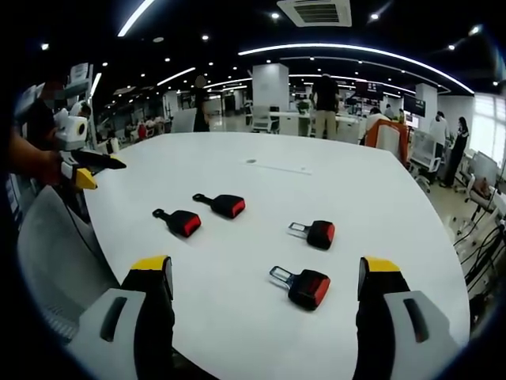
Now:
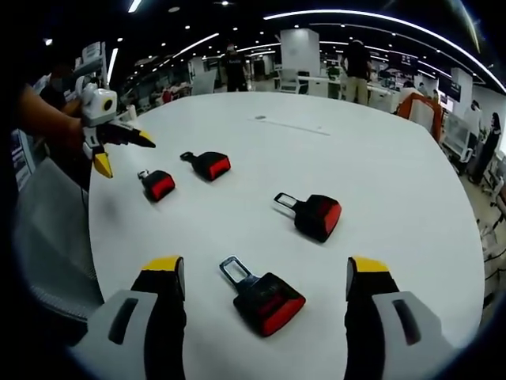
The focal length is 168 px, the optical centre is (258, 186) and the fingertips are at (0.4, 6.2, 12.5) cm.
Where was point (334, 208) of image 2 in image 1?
[331, 227]
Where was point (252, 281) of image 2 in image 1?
[295, 277]
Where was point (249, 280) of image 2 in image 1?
[292, 278]
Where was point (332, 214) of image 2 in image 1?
[330, 231]
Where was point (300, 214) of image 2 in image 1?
[310, 234]
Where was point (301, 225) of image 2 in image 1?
[312, 240]
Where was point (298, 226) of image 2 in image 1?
[309, 242]
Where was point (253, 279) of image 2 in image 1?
[295, 276]
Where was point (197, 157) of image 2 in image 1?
[212, 199]
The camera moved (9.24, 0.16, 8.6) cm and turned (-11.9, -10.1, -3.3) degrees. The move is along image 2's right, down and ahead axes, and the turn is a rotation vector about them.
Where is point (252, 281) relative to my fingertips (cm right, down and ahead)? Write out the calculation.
Match in image 1: (295, 277)
Lens distortion: too large to triangulate
Depth by eye: about 14.7 cm
Right of the camera: about -0.6 cm
Down from the camera: about 9.5 cm
Offset = (right, down, depth) - fingertips = (-0.6, 9.5, 14.7) - (0.4, 6.2, 12.5) = (-1.0, 3.3, 2.2) cm
Between the fingers? no
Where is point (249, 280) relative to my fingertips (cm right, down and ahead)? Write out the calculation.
Match in image 1: (292, 278)
Lens distortion: too large to triangulate
Depth by eye: about 14.9 cm
Right of the camera: about -0.9 cm
Down from the camera: about 9.5 cm
Offset = (right, down, depth) - fingertips = (-0.9, 9.5, 14.9) - (0.4, 6.2, 12.5) = (-1.3, 3.3, 2.4) cm
Between the fingers? no
